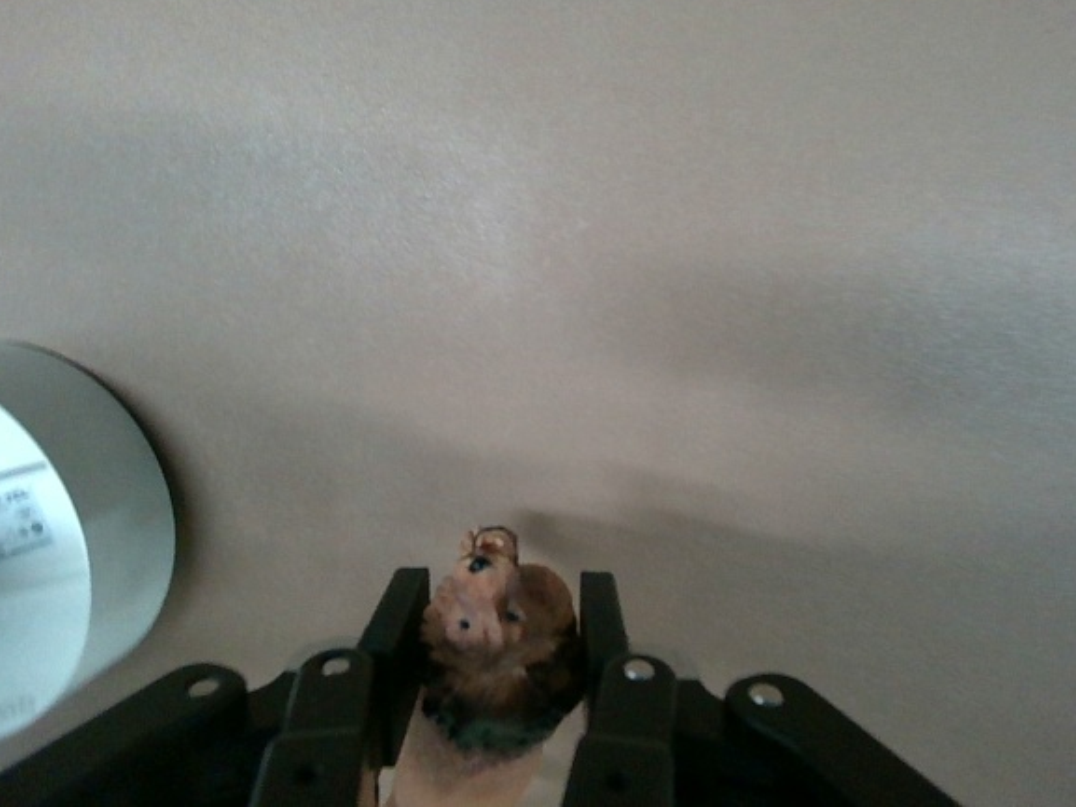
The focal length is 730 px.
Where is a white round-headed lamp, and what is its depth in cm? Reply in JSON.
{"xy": [60, 513], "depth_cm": 19.7}
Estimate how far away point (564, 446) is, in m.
0.210
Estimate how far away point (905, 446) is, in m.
0.197
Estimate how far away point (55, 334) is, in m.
0.227
